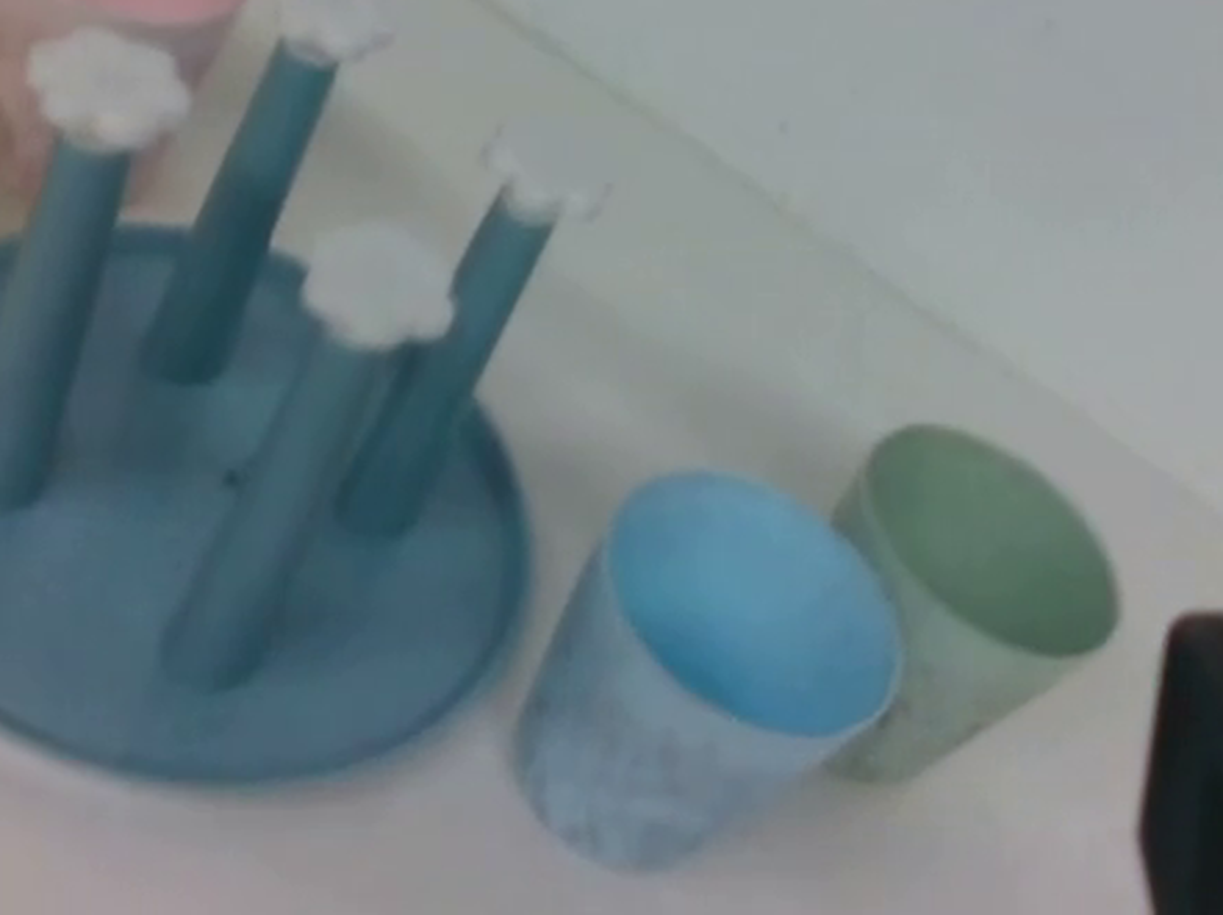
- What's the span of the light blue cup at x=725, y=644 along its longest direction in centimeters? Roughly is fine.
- About 10 cm
